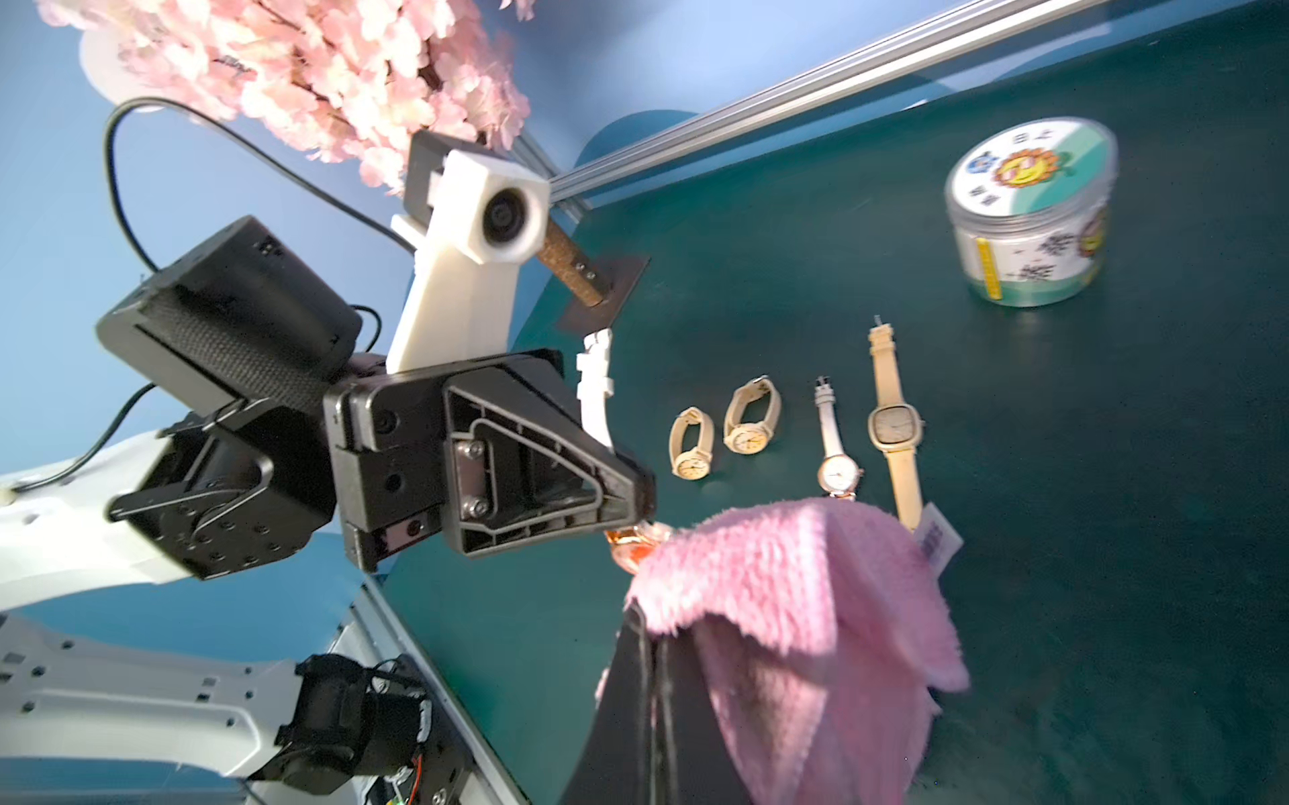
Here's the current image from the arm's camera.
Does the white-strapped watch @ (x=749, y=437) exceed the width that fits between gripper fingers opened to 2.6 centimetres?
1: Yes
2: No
1
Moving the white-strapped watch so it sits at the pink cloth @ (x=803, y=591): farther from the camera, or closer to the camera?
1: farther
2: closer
2
